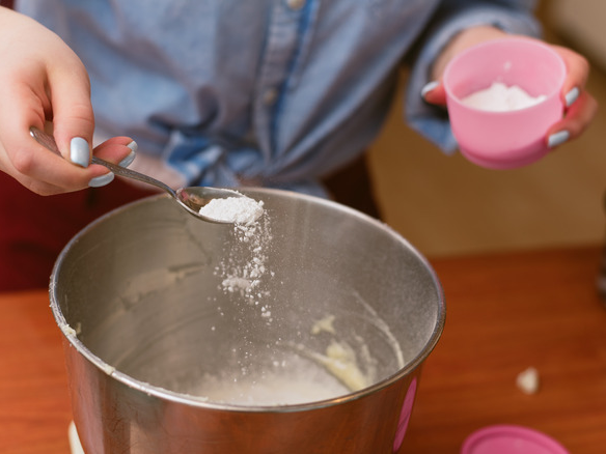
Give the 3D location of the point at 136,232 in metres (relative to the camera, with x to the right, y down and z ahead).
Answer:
(-0.13, 0.00, 0.57)

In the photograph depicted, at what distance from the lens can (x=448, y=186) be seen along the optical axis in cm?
248

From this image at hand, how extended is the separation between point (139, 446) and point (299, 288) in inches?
8.2

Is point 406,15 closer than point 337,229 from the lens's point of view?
No

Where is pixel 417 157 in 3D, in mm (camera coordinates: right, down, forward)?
(413, -253, 2624)

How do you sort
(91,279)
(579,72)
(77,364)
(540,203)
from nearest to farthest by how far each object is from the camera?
1. (77,364)
2. (91,279)
3. (579,72)
4. (540,203)

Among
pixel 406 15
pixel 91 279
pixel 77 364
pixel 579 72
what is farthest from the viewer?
pixel 406 15

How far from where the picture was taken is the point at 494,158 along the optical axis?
0.68 meters

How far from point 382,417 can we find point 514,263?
0.53 metres

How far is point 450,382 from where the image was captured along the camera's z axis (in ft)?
2.44

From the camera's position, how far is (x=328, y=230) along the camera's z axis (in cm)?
59

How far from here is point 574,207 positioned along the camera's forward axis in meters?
2.37

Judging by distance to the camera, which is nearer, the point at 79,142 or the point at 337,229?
the point at 79,142

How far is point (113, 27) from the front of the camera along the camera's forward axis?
0.77m

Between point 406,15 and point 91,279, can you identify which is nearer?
point 91,279

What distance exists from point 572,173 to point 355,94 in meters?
1.87

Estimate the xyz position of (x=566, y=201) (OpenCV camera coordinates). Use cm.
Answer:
(86, -8, 241)

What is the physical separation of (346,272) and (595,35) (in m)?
2.81

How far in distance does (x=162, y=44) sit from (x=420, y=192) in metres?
1.76

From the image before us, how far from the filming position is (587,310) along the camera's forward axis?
0.88m

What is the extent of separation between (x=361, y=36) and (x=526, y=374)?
0.41 m

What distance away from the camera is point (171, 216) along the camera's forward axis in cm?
58

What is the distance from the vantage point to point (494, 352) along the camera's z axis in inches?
31.0
